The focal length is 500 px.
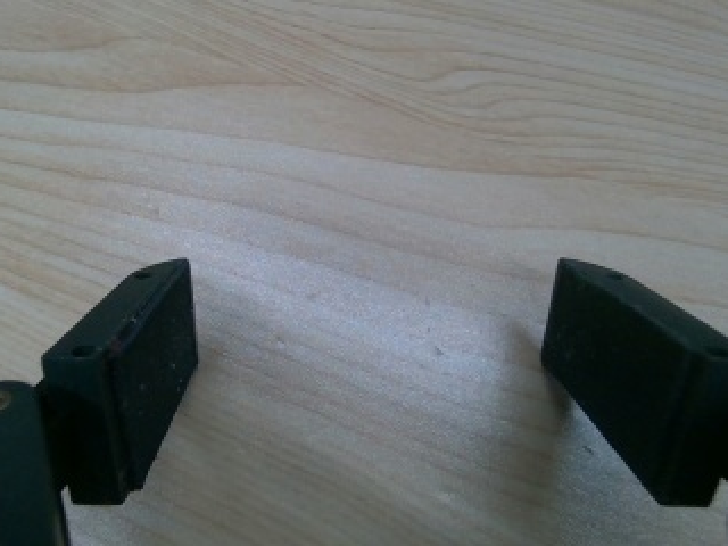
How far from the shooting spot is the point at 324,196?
0.12 metres

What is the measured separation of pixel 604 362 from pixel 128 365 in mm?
72

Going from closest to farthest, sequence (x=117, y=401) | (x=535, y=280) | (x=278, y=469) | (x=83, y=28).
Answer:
(x=117, y=401), (x=278, y=469), (x=535, y=280), (x=83, y=28)

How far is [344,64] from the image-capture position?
0.15 meters

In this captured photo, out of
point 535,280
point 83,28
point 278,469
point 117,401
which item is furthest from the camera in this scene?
point 83,28

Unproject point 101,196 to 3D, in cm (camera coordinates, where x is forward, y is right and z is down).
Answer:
(12.1, -6.7, -1.9)

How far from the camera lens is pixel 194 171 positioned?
0.13m

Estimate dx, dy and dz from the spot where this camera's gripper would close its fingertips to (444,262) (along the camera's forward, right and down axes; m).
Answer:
(0.008, 0.018, -0.011)

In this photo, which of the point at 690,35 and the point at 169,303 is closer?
the point at 169,303

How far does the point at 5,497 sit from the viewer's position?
46 millimetres

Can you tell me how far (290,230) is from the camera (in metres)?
0.12

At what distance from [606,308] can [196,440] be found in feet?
0.27

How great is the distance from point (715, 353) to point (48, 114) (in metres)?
0.16

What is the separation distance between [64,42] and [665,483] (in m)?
0.18

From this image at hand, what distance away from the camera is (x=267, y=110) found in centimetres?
13.6

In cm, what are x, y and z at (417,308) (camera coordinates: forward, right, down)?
(11.5, 1.2, 0.8)

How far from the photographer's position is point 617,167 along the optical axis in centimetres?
13.6

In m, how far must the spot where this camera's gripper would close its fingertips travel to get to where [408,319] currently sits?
0.01

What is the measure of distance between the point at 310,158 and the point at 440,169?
34mm

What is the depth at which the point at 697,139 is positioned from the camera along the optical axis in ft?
0.47

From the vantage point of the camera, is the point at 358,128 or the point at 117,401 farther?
the point at 358,128

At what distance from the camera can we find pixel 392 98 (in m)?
0.14

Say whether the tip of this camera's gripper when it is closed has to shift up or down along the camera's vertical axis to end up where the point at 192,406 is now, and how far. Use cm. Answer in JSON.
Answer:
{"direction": "down", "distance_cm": 2.0}

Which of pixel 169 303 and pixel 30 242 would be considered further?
pixel 30 242

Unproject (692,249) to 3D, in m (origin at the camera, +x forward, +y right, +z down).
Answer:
(0.127, 0.080, -0.006)

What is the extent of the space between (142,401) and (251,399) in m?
0.04

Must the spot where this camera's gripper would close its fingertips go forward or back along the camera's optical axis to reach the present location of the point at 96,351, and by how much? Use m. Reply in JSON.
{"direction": "back", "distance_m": 0.052}
